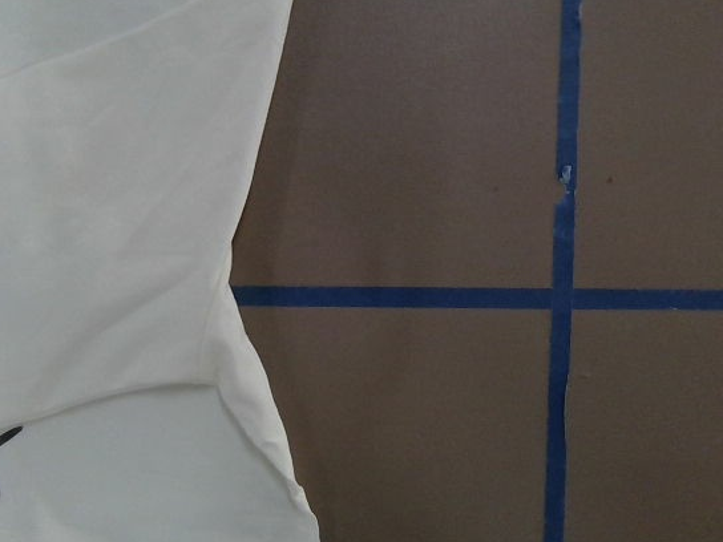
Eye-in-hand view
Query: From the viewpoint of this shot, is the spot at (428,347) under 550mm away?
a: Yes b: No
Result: a: Yes
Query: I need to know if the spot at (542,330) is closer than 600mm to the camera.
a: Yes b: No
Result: a: Yes
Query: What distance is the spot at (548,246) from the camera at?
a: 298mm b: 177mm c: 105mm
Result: a: 298mm
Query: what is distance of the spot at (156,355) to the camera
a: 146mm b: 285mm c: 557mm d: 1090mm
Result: b: 285mm
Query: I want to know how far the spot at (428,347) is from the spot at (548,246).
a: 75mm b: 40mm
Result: a: 75mm
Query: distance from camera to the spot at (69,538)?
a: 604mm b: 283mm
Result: b: 283mm
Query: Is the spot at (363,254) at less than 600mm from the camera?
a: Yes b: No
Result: a: Yes
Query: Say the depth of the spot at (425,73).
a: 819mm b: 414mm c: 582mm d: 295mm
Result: d: 295mm
